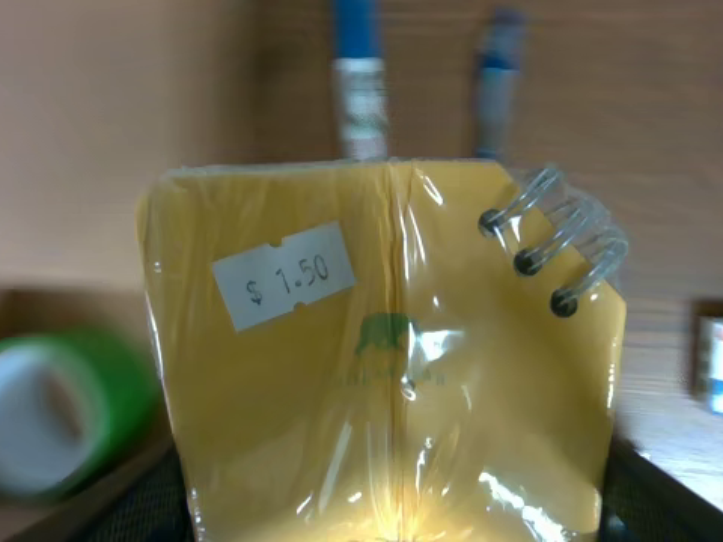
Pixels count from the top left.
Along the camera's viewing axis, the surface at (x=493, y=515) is 8.9 cm out.
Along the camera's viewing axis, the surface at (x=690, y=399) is 26.3 cm out.
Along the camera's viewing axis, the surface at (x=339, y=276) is 8.1 cm out.
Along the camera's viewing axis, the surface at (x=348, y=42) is 26.2 cm out.
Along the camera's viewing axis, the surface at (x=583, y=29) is 25.2 cm out.
